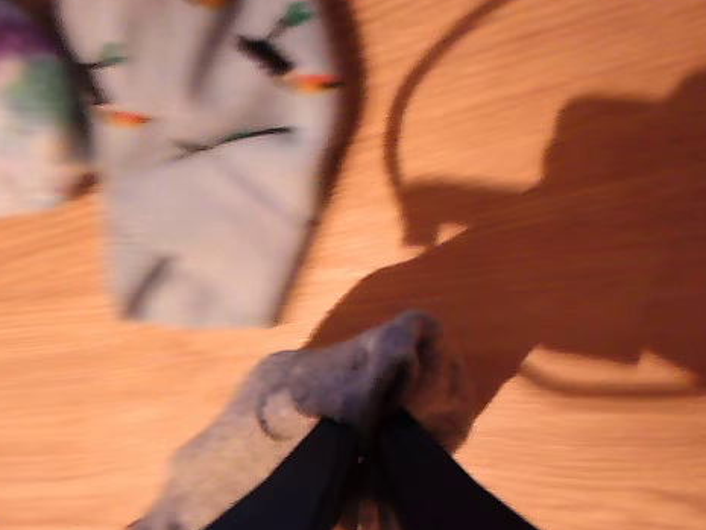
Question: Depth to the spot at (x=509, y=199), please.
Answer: 184mm.

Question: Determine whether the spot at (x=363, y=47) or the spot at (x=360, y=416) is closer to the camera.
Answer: The spot at (x=360, y=416).

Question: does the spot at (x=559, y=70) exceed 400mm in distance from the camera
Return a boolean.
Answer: False

